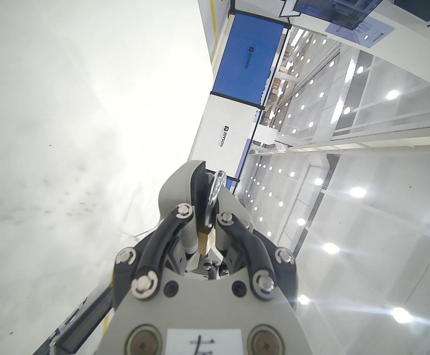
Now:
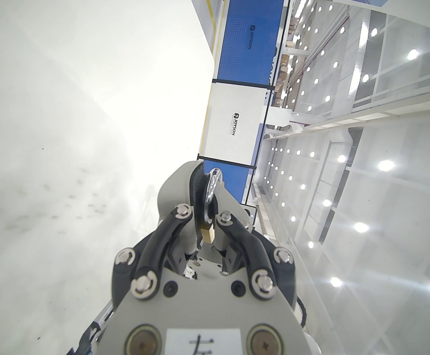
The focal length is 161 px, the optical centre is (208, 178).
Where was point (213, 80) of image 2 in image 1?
[210, 92]
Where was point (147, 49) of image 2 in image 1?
[158, 62]
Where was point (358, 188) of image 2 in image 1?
[331, 211]
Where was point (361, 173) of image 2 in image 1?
[335, 197]
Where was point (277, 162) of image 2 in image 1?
[259, 177]
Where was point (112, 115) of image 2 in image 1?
[117, 119]
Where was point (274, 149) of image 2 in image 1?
[258, 165]
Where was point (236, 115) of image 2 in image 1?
[226, 128]
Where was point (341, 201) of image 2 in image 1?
[315, 222]
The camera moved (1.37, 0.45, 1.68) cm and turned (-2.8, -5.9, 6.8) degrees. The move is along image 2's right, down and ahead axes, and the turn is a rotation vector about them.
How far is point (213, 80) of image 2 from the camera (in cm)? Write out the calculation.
Same point in image 1: (210, 92)
Lens distortion: small
With the camera's turn undone = (210, 92) rotated by (2.8, 5.9, -6.8) degrees = (216, 81)
Shift in x = 216 - 213 = 3 px, too small to triangulate
Depth: about 269.2 cm
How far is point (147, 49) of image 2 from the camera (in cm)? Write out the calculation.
Same point in image 1: (158, 62)
Lens distortion: too large to triangulate
Depth: about 21.6 cm
